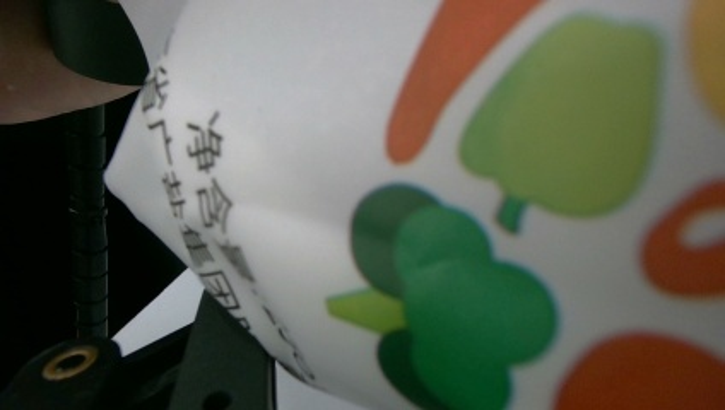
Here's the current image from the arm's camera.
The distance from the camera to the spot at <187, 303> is 323 millimeters.
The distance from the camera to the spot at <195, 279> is 348 millimeters.
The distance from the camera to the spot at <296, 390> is 202 millimeters.
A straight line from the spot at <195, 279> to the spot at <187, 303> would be 30 millimeters long.
